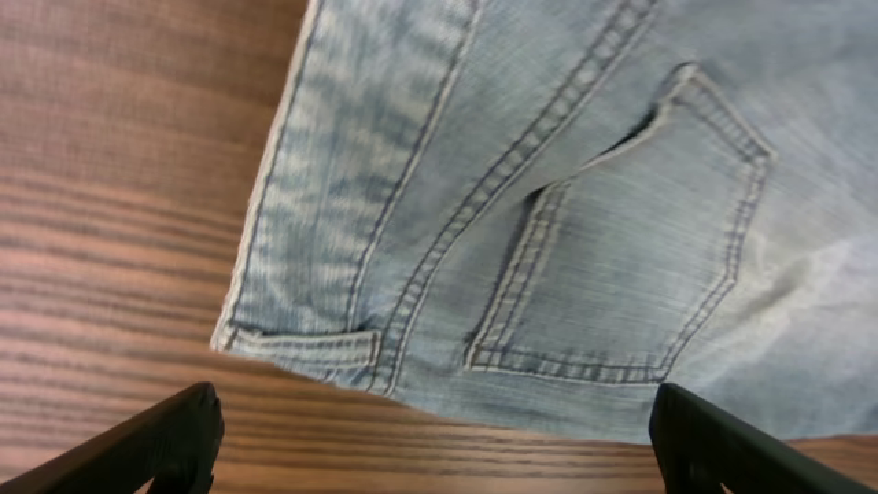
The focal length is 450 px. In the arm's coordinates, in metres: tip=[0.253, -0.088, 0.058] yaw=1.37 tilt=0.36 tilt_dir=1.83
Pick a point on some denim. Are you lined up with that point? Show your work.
Denim: at (563, 227)
Spot straight below the gripper: (380, 299)
Offset right in the picture ≈ 0.072 m
Offset up in the picture ≈ 0.019 m
Picture right, in the arm's axes = (cos(yaw), sin(yaw)) = (cos(1.37), sin(1.37)) = (0.199, 0.980)
Picture up, in the arm's axes = (-sin(yaw), cos(yaw)) = (-0.980, 0.199)
Move = offset right × picture right + offset up × picture up = 0.072 × (0.199, 0.980) + 0.019 × (-0.980, 0.199) = (-0.004, 0.074) m
Target = tip + move = (0.253, -0.088) + (-0.004, 0.074) = (0.249, -0.014) m
Distance to move = √((-0.004)² + 0.074²) = 0.074 m
Lined up (within 0.02 m)? 0.074 ≥ 0.02, so no
